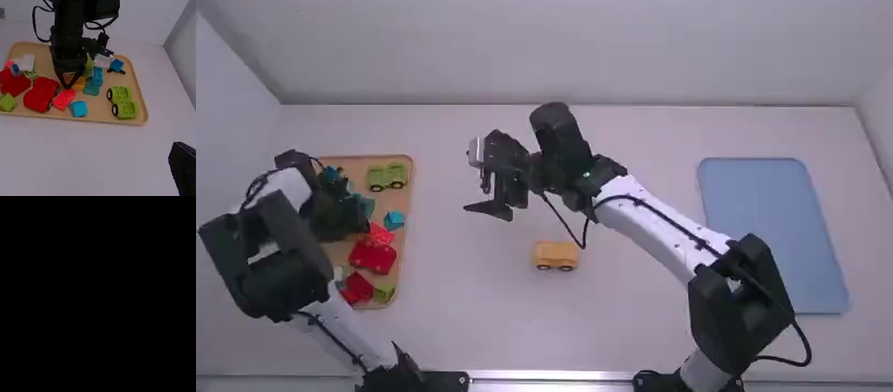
Is the parts tray @ 100,107 still farther away than 20 cm along the line the tool tip is pointing? (Y/N)
=> Y
In which direction and by how much should the end effector translate sideways to align with the parts tray @ 100,107?
=> Best guess: 4.4 cm right.
